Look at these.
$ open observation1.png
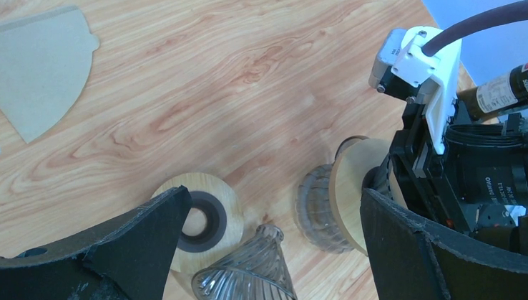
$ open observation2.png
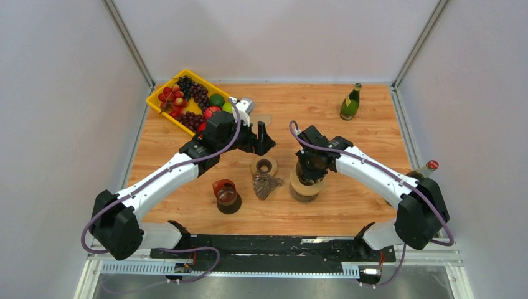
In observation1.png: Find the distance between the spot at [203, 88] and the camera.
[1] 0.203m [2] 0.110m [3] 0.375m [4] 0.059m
3
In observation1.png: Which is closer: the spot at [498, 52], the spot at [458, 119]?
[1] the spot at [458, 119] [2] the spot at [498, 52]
1
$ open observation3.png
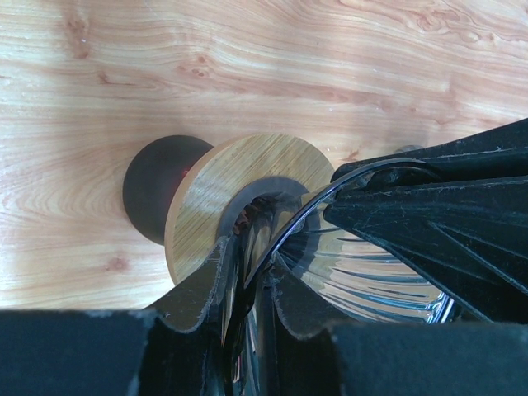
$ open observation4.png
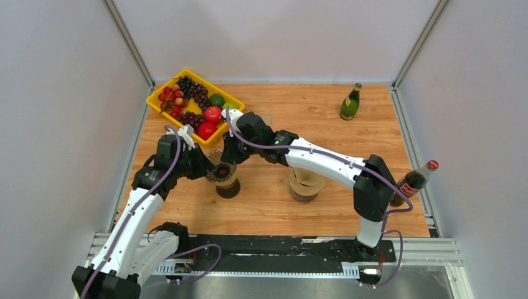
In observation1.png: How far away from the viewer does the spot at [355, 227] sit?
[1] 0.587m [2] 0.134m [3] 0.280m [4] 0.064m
3
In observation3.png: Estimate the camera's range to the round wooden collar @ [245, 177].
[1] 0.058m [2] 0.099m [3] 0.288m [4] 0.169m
4
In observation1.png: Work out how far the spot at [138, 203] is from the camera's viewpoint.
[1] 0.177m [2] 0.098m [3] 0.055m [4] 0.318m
4
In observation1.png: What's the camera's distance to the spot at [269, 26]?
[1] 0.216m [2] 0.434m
2
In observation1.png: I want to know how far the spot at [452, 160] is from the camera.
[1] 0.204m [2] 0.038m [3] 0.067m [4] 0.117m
1
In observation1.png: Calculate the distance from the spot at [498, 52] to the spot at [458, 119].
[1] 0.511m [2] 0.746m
1
